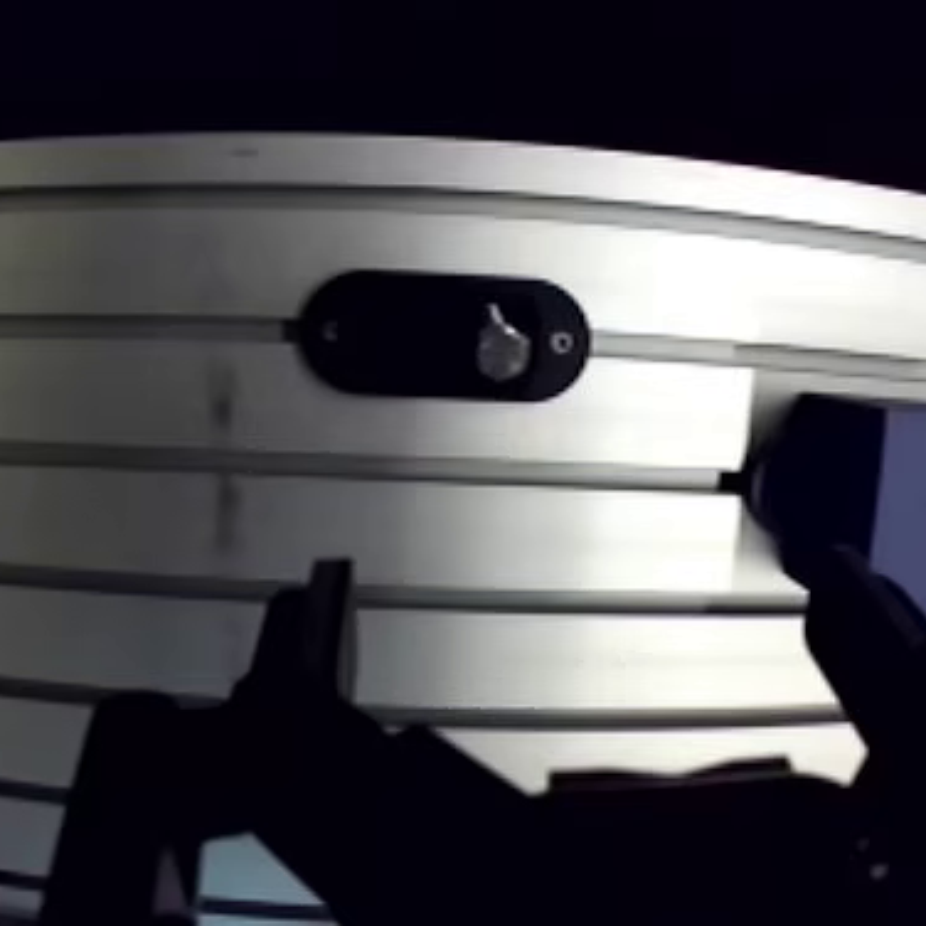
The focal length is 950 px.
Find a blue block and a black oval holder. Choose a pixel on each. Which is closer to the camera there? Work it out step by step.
Blue block: pixel (909, 481), depth ≈ 28.6 cm
Black oval holder: pixel (392, 333), depth ≈ 33.3 cm
Comparison: 28.6 < 33.3
Closer: blue block
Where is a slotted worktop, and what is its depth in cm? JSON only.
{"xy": [121, 523], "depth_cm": 35.5}
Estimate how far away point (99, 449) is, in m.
0.35
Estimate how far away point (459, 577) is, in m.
0.36
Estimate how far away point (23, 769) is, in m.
0.37
